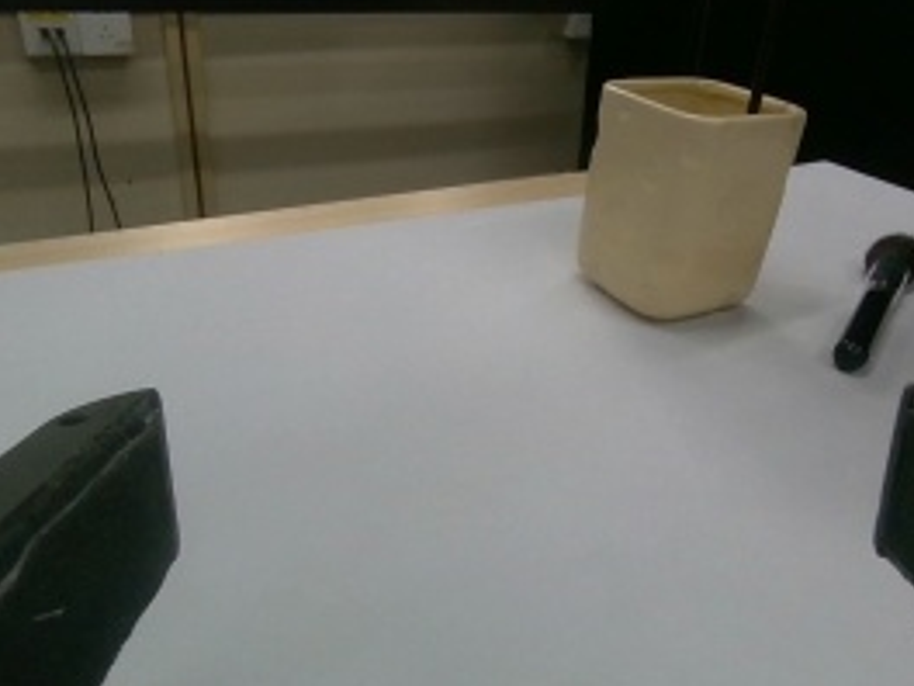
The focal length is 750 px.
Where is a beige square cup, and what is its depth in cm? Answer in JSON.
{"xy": [690, 161], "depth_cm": 34.6}
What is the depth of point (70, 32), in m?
1.259
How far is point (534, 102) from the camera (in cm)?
181.7
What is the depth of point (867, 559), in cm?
25.8
